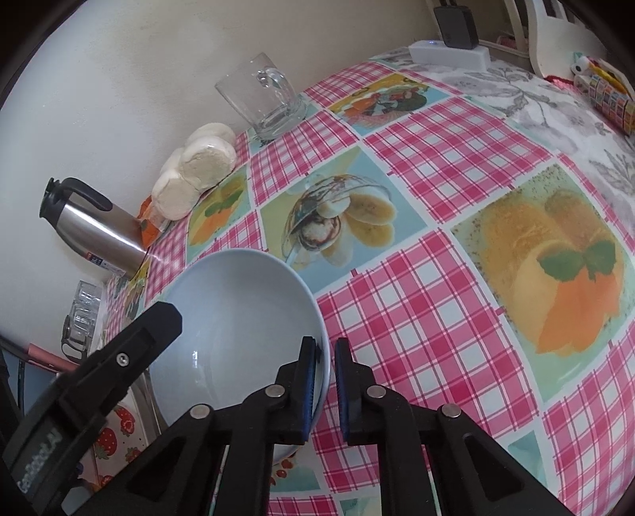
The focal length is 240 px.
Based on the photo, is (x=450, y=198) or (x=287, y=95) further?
(x=287, y=95)

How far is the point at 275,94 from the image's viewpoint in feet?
0.788

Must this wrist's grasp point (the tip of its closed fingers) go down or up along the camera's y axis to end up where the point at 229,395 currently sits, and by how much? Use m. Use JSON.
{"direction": "down", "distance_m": 0.035}

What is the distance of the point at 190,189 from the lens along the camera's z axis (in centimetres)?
29.9

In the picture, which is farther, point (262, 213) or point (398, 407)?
point (262, 213)

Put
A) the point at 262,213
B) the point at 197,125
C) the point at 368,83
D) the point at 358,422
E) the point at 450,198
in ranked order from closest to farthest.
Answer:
the point at 358,422, the point at 450,198, the point at 262,213, the point at 368,83, the point at 197,125

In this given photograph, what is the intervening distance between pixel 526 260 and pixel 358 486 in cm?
15.6

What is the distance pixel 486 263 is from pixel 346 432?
0.368 feet

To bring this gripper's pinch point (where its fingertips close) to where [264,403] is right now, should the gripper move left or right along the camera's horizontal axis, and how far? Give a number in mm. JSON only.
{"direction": "left", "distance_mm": 19}

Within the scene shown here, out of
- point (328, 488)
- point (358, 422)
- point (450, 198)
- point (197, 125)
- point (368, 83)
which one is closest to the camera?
point (358, 422)

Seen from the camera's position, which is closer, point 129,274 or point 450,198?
point 450,198

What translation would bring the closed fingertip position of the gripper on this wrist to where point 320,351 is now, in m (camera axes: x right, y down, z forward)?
(-0.002, -0.005, -0.025)

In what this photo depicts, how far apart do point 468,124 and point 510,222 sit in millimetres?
108

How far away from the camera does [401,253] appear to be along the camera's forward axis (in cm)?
14.2

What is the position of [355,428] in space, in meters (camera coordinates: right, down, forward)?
(0.010, 0.044, 0.062)

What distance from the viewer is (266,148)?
0.958 feet

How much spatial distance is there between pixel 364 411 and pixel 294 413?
0.88 inches

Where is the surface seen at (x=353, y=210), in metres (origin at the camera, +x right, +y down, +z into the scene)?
(0.023, -0.050, 0.172)

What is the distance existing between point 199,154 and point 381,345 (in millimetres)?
310

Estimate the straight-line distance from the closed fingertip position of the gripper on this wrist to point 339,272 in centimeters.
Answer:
5.2

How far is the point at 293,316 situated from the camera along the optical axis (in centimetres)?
13.0

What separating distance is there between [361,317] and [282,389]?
0.075 m

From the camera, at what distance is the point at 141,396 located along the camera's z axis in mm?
133

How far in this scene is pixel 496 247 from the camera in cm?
11.3

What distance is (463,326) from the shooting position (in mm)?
109

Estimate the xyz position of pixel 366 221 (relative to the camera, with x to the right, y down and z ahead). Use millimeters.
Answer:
(31, -40, 163)

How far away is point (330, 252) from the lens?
0.552 ft
